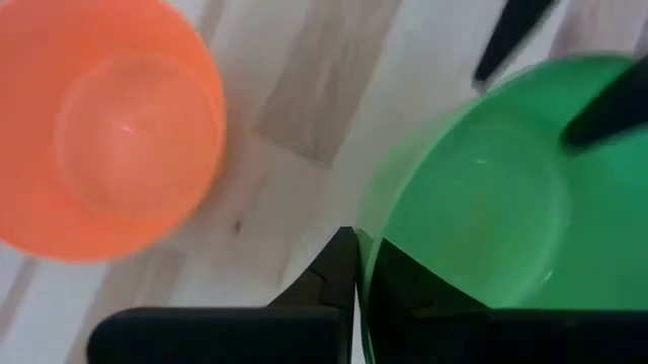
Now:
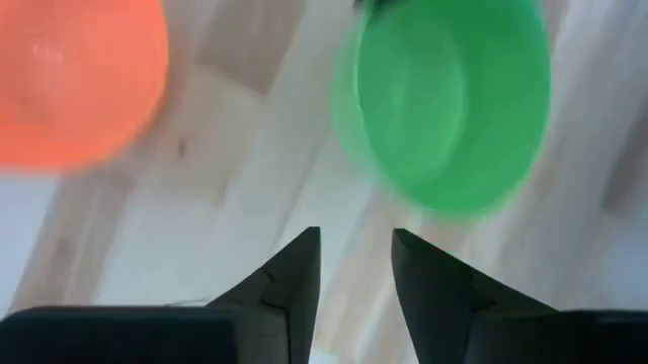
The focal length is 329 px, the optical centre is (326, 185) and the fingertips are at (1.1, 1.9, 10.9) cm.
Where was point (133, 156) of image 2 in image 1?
[187, 233]
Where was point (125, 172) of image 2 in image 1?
[178, 250]
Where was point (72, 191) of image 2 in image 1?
[123, 271]
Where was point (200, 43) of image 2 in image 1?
[261, 114]
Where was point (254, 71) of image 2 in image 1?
[315, 139]
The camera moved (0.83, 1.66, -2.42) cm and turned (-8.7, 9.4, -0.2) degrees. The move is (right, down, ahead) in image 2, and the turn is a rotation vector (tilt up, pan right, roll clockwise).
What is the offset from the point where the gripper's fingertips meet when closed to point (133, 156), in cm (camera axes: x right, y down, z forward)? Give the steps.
Same point in image 1: (187, 233)
Lens distortion: small
Without the rotation = (187, 233) rotated by (8.7, -9.4, 0.2) degrees = (120, 184)
Parallax in y = 184 - 156 = 28 px
Pixels from centre = 184 - 185 = -1 px
Depth = (focal length * move down - pixels from centre * move ahead) / parallax = (329 * 1.66 - (-1) * (-2.42)) / 28 = (546.14 - 2.42) / 28 = 543.72 / 28 = 19.4 cm
Right of the camera = (x - centre x) * depth / focal length = (133 - 326) * 19.4 / 329 = -11.4 cm
Down from the camera = (y - centre y) * depth / focal length = (156 - 185) * 19.4 / 329 = -1.7 cm
Offset = (right, down, depth) - fingertips = (-11.4, -1.7, 19.4) - (1.1, 1.9, 10.9) = (-12.5, -3.6, 8.5) cm
Between the fingers? no
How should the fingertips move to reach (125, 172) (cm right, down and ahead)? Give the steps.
Same point in image 1: (178, 250)
Lens distortion: small
Without the rotation = (178, 250) rotated by (8.7, -9.4, 0.2) degrees = (111, 202)
Parallax in y = 202 - 172 = 30 px
Pixels from centre = 202 - 185 = 17 px
Depth = (focal length * move down - pixels from centre * move ahead) / parallax = (329 * 1.66 - 17 * (-2.42)) / 30 = (546.14 - (-41.14)) / 30 = 587.28 / 30 = 19.6 cm
Right of the camera = (x - centre x) * depth / focal length = (125 - 326) * 19.6 / 329 = -12.0 cm
Down from the camera = (y - centre y) * depth / focal length = (172 - 185) * 19.6 / 329 = -0.8 cm
Offset = (right, down, depth) - fingertips = (-12.0, -0.8, 19.6) - (1.1, 1.9, 10.9) = (-13.1, -2.7, 8.7) cm
Between the fingers? no
